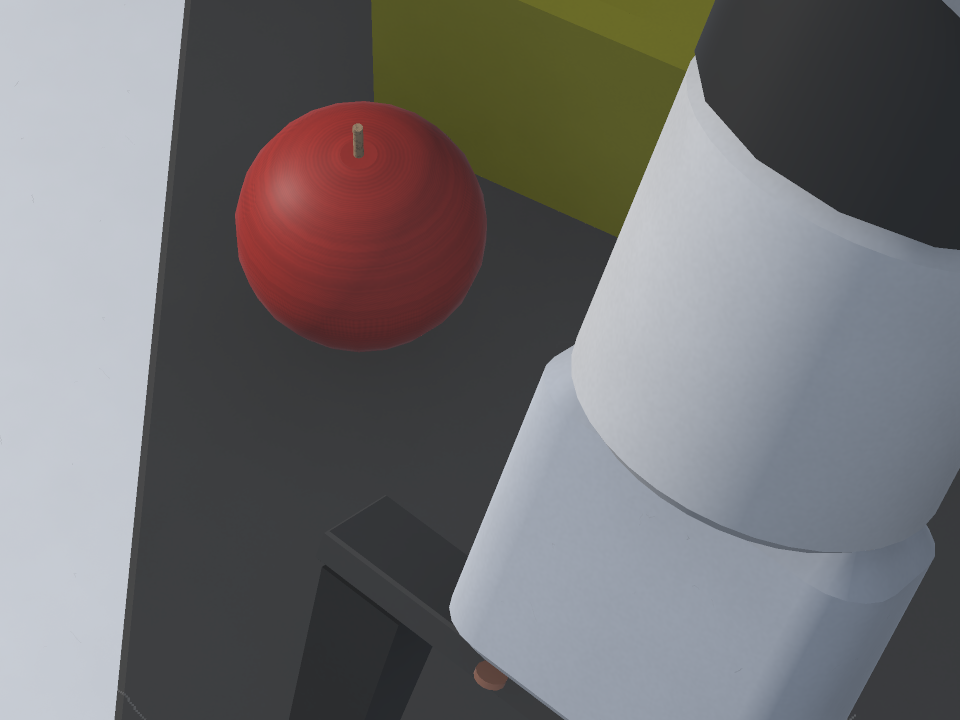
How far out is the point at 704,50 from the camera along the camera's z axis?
337 millimetres

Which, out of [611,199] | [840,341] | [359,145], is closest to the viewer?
[840,341]

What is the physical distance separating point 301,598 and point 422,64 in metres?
0.145

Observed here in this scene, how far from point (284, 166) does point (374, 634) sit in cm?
26.0

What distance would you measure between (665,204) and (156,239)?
1326 millimetres

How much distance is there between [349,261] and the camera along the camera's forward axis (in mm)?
648

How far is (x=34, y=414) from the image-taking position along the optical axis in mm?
1573

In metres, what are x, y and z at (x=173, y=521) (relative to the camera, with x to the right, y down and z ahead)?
(-0.075, 0.039, 0.662)

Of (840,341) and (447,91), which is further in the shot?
(447,91)

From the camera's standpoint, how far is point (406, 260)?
0.650m

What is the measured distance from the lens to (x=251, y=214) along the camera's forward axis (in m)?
0.660

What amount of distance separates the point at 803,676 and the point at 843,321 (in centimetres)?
5.9

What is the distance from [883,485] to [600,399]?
0.038 metres

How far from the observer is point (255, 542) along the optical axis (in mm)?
659

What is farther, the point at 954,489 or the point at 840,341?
the point at 954,489

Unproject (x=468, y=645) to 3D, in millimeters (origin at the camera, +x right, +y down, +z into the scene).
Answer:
(-2, 43, 404)

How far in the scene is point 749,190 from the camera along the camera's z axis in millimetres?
326

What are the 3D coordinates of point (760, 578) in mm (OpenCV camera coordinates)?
(37, 29, 360)

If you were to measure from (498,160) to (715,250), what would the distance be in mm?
385

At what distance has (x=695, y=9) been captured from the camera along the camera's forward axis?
754 mm

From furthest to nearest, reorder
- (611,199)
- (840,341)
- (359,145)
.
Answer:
(611,199) > (359,145) > (840,341)

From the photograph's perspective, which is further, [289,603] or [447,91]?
[447,91]

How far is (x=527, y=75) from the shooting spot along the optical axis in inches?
26.77
